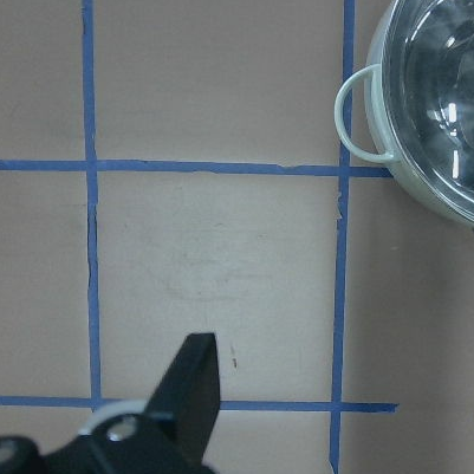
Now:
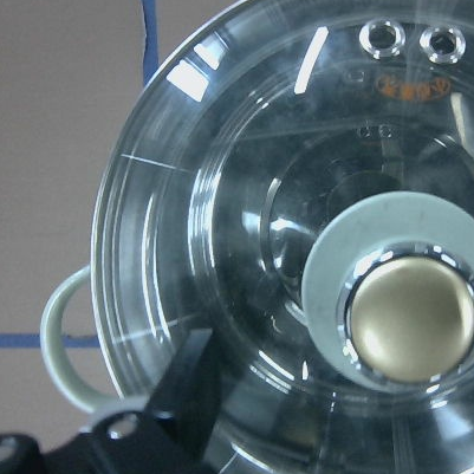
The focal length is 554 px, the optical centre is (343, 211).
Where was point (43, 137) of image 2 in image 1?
[273, 25]
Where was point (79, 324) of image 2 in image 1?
[286, 158]
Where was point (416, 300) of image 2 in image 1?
out of view
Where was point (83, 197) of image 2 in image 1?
[297, 68]
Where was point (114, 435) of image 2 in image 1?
on the gripper
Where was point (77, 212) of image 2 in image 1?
[292, 78]
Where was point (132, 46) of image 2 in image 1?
out of view
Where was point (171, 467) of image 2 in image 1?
on the gripper
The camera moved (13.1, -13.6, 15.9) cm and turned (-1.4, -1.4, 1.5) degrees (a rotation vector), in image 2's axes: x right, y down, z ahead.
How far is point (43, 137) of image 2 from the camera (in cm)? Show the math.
Match in image 1: (273, 25)
Lens distortion: small
Without the rotation = (273, 25) rotated by (1.4, 1.4, -1.5) degrees = (281, 12)
Parallax in x = 281 − 43 = 238 px
Pixels from centre = 281 − 343 = -62 px
Depth = (focal length × move right − pixels from centre × move ahead) ÷ parallax = (554 × 13.1 − (-62) × 15.9) ÷ 238 = (7257.4 − (-985.8)) ÷ 238 = 8243.2 ÷ 238 = 34.6 cm
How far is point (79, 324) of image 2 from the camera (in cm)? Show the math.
Match in image 1: (286, 158)
Lens distortion: small
Without the rotation = (286, 158) rotated by (1.4, 1.4, -1.5) degrees = (298, 146)
Parallax in x = 298 − 79 = 219 px
Pixels from centre = 298 − 343 = -45 px
Depth = (focal length × move right − pixels from centre × move ahead) ÷ parallax = (554 × 13.1 − (-45) × 15.9) ÷ 219 = (7257.4 − (-715.5)) ÷ 219 = 7972.9 ÷ 219 = 36.4 cm
